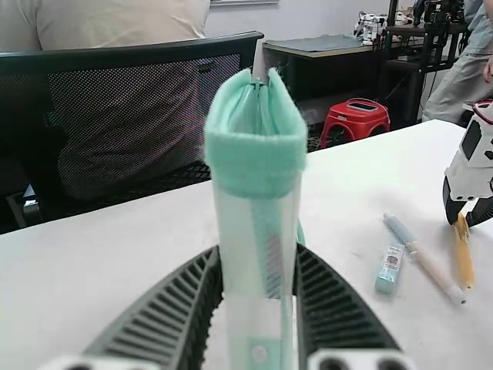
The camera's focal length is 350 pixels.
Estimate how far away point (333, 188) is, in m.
0.510
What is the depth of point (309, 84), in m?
2.673
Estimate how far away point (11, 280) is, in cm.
38.6
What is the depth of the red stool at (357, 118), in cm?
218.2
